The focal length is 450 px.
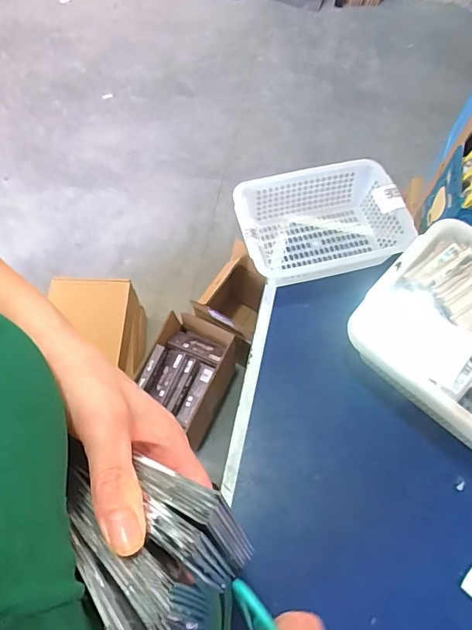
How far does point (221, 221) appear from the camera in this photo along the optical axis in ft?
6.084

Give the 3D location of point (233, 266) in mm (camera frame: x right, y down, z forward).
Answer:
(-8, -145, 1356)

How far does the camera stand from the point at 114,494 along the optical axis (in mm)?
201

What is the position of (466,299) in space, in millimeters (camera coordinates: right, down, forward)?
(316, -21, 617)

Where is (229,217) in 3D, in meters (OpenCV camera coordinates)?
(-0.027, -0.399, 1.842)

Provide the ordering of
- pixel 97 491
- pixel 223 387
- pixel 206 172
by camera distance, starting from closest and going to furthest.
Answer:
pixel 97 491, pixel 223 387, pixel 206 172

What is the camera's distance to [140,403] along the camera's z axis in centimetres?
24.4

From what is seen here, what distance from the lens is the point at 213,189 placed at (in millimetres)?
1826

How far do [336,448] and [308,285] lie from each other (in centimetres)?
26.9

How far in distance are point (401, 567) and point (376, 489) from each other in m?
0.098

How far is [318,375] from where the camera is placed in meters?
0.699

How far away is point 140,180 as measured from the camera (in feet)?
6.227

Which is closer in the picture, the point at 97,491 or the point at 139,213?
the point at 97,491

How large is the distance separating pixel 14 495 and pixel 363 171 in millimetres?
779

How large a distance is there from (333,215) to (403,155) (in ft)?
4.623

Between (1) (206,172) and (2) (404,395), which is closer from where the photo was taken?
(2) (404,395)

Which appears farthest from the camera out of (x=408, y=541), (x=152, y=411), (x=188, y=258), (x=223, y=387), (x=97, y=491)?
(x=188, y=258)

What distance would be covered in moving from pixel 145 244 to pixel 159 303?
0.893 ft

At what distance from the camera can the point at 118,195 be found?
1.860 meters

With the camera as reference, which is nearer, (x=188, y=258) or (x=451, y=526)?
(x=451, y=526)

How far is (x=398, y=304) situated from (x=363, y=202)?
11.36 inches

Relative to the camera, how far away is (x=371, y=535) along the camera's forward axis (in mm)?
604

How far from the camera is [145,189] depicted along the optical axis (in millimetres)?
1873
